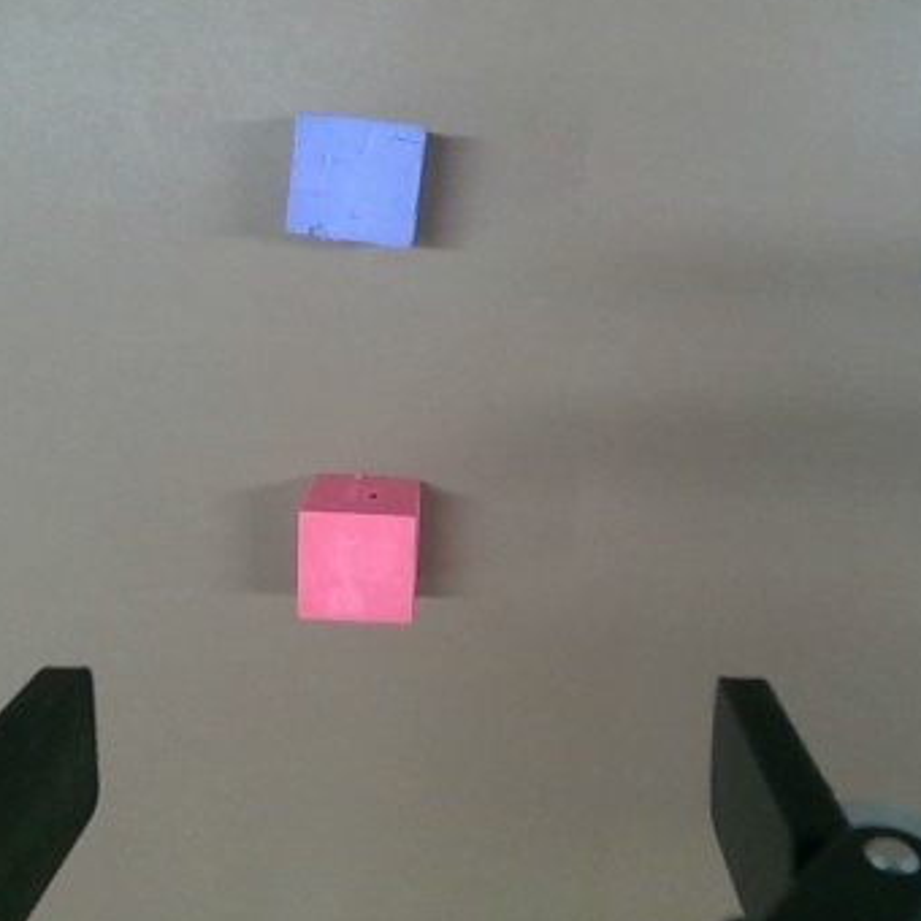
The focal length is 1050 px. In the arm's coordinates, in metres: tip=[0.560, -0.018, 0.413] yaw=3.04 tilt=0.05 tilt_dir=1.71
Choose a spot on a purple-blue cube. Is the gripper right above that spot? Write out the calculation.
Purple-blue cube: pixel (358, 166)
Where the gripper would land: (445, 351)
Gap right in the image ≈ -0.038 m
Gap up in the image ≈ 0.100 m
Image right, in the arm's axes = (cos(yaw), sin(yaw)) = (cos(3.04), sin(3.04)) = (-0.995, 0.101)
Image up, in the arm's axes = (-sin(yaw), cos(yaw)) = (-0.101, -0.995)
Move = gap right × image right + gap up × image up = -0.038 × (-0.995, 0.101) + 0.100 × (-0.101, -0.995) = (0.028, -0.103) m
Target = tip + move = (0.560, -0.018) + (0.028, -0.103) = (0.588, -0.121) m
Distance to move = √(0.028² + (-0.103)²) = 0.107 m
Lined up (within 0.02 m)? 0.107 ≥ 0.02, so no
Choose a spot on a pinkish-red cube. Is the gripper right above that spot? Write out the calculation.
Pinkish-red cube: pixel (358, 518)
Where the gripper would land: (445, 351)
Gap right in the image ≈ -0.045 m
Gap up in the image ≈ -0.077 m
Image right, in the arm's axes = (cos(yaw), sin(yaw)) = (cos(3.04), sin(3.04)) = (-0.995, 0.101)
Image up, in the arm's axes = (-sin(yaw), cos(yaw)) = (-0.101, -0.995)
Move = gap right × image right + gap up × image up = -0.045 × (-0.995, 0.101) + (-0.077) × (-0.101, -0.995) = (0.053, 0.072) m
Target = tip + move = (0.560, -0.018) + (0.053, 0.072) = (0.613, 0.054) m
Distance to move = √(0.053² + 0.072²) = 0.089 m
Lined up (within 0.02 m)? 0.089 ≥ 0.02, so no
